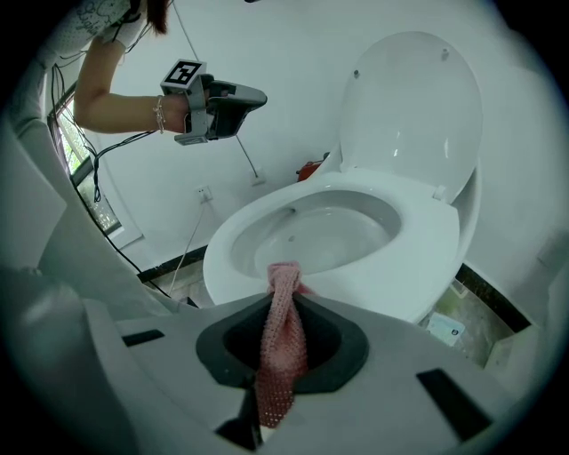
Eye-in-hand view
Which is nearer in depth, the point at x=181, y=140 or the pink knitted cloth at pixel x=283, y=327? the pink knitted cloth at pixel x=283, y=327
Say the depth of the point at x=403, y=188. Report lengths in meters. approx. 0.216 meters
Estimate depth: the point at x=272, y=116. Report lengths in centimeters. approx. 68.7 centimeters
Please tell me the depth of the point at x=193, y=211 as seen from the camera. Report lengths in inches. approx. 29.2 inches
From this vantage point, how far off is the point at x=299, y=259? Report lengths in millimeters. approx. 339 millimeters
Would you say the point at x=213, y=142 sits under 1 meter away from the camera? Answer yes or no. yes
